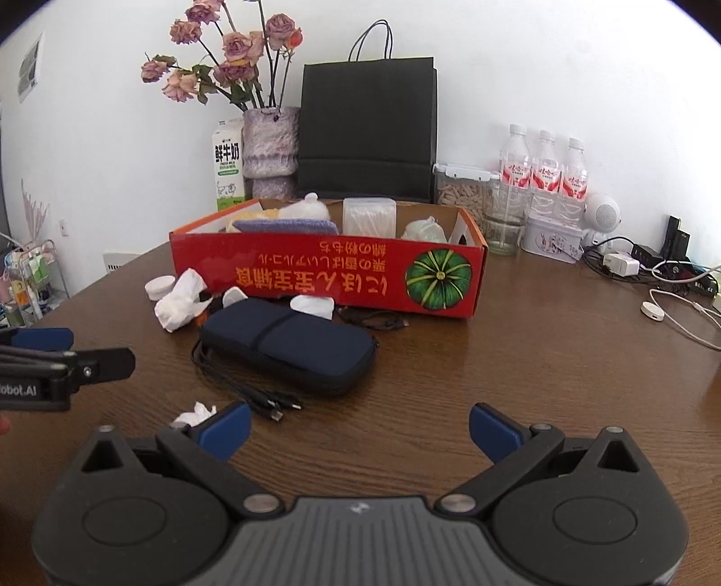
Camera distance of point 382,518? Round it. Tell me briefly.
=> Along the camera's viewing axis, point 382,518 is 5 centimeters out.
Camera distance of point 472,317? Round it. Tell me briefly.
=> Along the camera's viewing axis, point 472,317 is 33 centimeters out.
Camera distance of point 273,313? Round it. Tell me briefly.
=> Along the camera's viewing axis, point 273,313 is 26 centimeters out.
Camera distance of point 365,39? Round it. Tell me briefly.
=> Along the camera's viewing axis, point 365,39 is 51 centimeters out.
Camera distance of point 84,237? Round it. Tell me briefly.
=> Along the camera's viewing axis, point 84,237 is 106 centimeters out.
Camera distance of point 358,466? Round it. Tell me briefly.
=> Along the camera's viewing axis, point 358,466 is 18 centimeters out.
